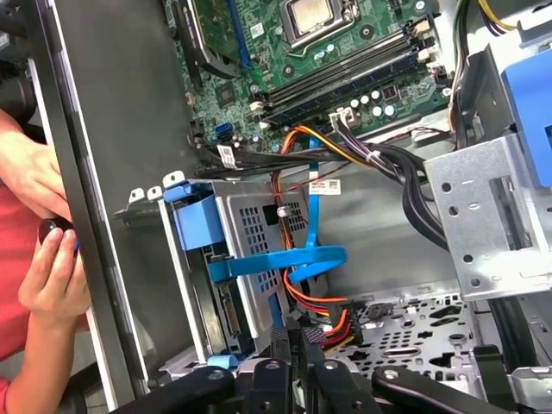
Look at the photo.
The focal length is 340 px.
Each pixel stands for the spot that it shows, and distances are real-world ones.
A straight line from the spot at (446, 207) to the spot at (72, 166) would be 227 mm long.
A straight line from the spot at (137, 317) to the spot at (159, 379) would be 44 mm long.
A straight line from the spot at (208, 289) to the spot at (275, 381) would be 118 mm long.
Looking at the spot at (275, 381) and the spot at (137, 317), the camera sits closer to the spot at (275, 381).
